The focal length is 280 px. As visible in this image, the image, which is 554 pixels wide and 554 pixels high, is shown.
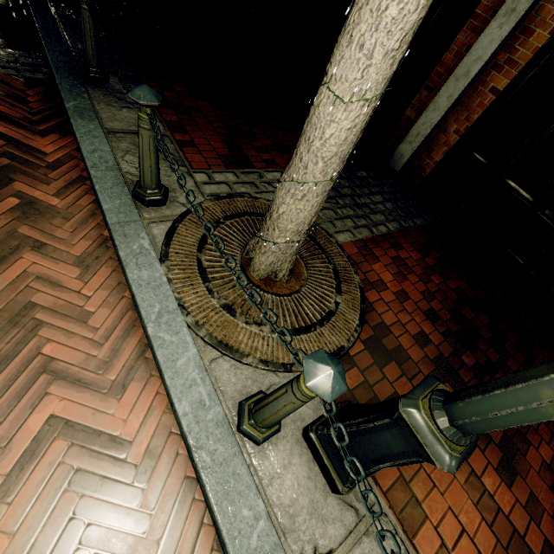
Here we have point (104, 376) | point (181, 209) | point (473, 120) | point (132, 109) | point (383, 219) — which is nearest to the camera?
point (104, 376)

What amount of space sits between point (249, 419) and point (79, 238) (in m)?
1.82

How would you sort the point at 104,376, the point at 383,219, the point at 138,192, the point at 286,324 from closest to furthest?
1. the point at 104,376
2. the point at 286,324
3. the point at 138,192
4. the point at 383,219

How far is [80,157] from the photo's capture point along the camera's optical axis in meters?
2.59

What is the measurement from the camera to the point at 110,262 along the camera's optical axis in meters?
2.09

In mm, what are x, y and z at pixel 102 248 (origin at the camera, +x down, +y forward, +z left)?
(-223, 2135, 1344)

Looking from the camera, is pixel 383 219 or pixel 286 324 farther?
pixel 383 219

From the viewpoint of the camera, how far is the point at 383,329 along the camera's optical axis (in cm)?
255

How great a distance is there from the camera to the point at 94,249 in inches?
82.7

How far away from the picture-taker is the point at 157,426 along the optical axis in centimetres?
160

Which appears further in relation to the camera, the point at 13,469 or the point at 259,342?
the point at 259,342

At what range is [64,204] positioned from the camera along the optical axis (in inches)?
87.9

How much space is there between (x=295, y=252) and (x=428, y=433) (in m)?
1.45

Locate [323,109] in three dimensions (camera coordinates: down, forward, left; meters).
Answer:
(-0.86, 1.43, -0.24)

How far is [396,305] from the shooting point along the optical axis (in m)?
2.81

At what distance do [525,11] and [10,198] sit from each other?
575 cm

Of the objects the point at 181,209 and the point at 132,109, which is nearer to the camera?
the point at 181,209

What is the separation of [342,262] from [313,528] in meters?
2.08

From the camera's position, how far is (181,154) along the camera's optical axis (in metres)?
2.94

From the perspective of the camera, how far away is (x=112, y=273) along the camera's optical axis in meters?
2.04

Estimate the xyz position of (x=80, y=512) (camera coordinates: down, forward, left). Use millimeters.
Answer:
(1107, 1300, 924)

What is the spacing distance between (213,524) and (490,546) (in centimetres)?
179

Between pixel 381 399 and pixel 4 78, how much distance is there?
185 inches
